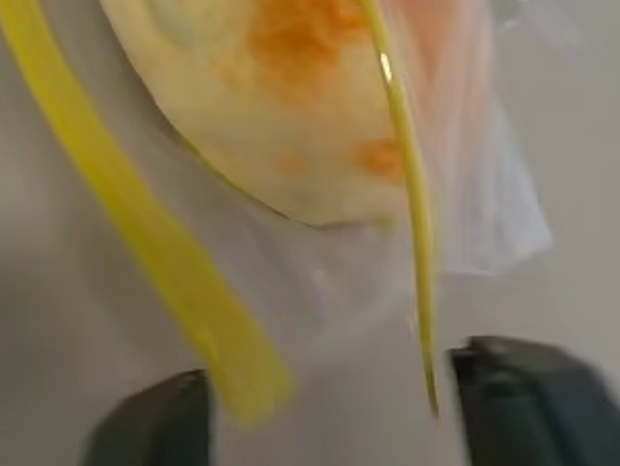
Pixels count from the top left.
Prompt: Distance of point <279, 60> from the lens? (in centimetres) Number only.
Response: 12.9

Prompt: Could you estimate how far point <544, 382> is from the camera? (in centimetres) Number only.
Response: 7.8

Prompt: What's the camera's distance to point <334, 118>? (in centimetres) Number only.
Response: 13.2

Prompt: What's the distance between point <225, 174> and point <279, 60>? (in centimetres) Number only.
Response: 2.2

